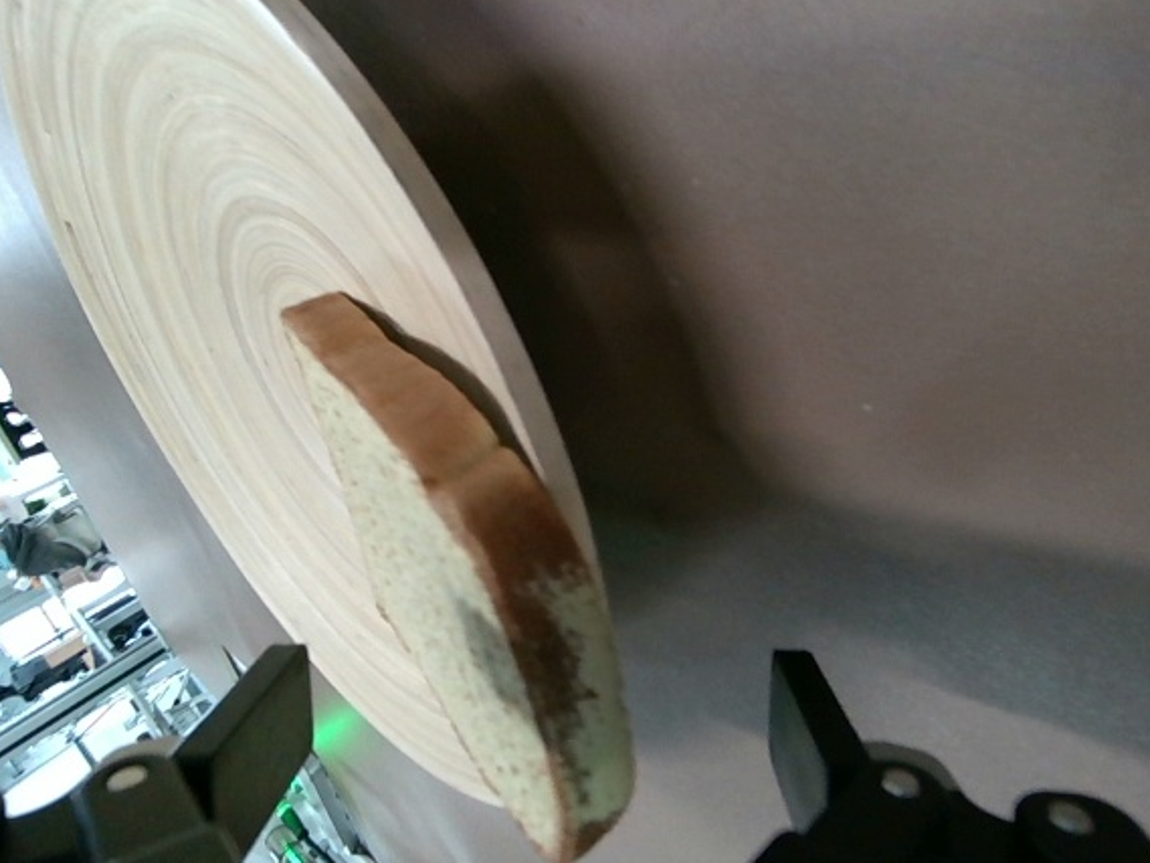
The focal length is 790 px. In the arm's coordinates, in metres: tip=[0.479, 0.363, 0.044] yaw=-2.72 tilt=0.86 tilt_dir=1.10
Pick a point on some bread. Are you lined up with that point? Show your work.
Bread: pixel (488, 589)
Spot straight below the gripper: (547, 665)
Gap right in the image ≈ -0.004 m
Gap up in the image ≈ 0.031 m
Image right, in the arm's axes = (cos(yaw), sin(yaw)) = (cos(-2.72), sin(-2.72)) = (-0.912, -0.409)
Image up, in the arm's axes = (-sin(yaw), cos(yaw)) = (0.409, -0.912)
Move = gap right × image right + gap up × image up = -0.004 × (-0.912, -0.409) + 0.031 × (0.409, -0.912) = (0.016, -0.027) m
New position = tip + move = (0.479, 0.363) + (0.016, -0.027) = (0.495, 0.336) m
Length of the move = √(0.016² + (-0.027)²) = 0.031 m
Lined up (within 0.02 m)? 0.031 ≥ 0.02, so no
